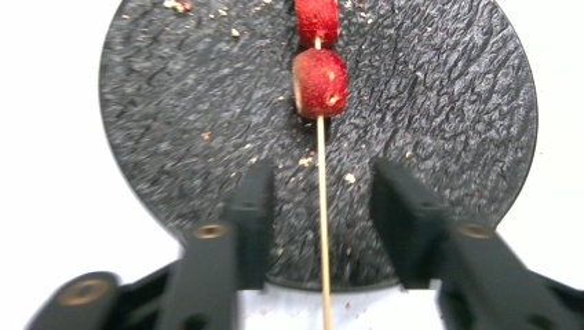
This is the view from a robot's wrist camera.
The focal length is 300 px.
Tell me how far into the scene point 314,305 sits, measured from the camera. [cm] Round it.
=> 13
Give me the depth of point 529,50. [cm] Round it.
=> 19
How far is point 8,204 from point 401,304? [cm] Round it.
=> 18
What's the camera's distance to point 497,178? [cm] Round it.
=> 13
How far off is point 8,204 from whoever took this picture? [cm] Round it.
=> 13
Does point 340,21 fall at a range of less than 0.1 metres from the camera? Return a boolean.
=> false
